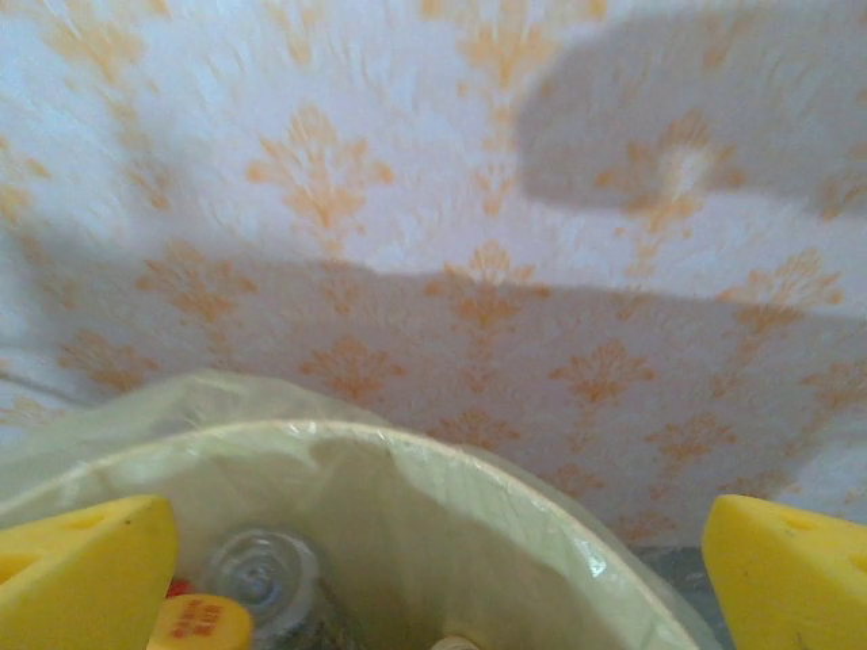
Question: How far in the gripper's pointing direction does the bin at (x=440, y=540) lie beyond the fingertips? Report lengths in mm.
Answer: Looks like 85 millimetres.

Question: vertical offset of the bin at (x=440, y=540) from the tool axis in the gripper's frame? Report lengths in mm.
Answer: The gripper should go 102 millimetres down.

